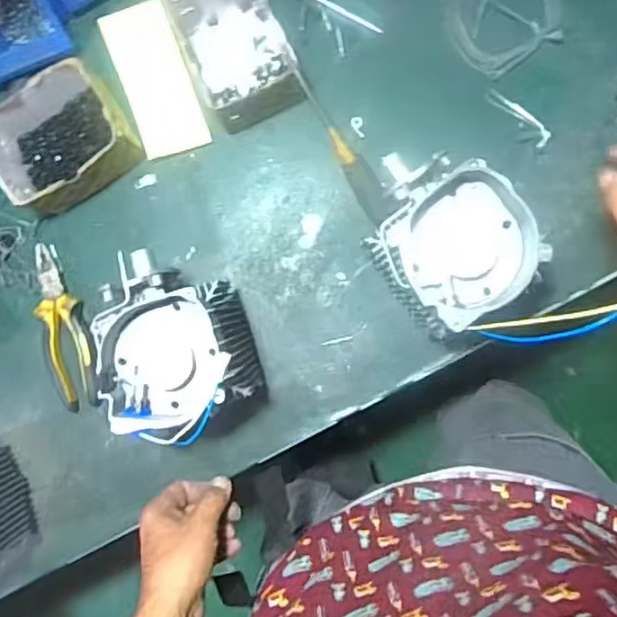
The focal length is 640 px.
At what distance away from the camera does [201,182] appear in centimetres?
76.2

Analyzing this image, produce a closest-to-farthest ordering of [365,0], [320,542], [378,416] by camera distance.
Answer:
[320,542], [365,0], [378,416]

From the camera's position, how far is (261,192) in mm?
759

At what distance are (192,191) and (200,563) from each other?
424mm

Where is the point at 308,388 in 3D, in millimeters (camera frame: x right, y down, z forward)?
(0, 94, 759)

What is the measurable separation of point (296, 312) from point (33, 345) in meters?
0.33

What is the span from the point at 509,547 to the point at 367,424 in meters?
1.11

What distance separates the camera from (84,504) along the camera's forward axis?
777 millimetres

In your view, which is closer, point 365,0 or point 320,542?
point 320,542

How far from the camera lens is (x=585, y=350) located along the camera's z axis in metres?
1.43

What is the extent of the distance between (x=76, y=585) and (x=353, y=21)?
4.672 ft

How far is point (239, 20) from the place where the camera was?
748 mm

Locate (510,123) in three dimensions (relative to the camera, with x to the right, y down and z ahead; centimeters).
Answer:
(22.7, -20.9, 73.5)

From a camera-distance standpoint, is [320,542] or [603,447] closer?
[320,542]

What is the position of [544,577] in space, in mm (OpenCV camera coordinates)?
(106, 121, 300)

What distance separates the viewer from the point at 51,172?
753 millimetres

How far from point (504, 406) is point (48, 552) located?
0.60 m

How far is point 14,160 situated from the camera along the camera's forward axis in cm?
74.0

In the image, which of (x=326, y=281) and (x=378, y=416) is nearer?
(x=326, y=281)

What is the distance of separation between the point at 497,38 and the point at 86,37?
479mm

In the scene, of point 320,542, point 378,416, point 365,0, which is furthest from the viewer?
point 378,416

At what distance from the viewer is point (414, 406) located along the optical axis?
147.3 centimetres

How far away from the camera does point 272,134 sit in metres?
0.76
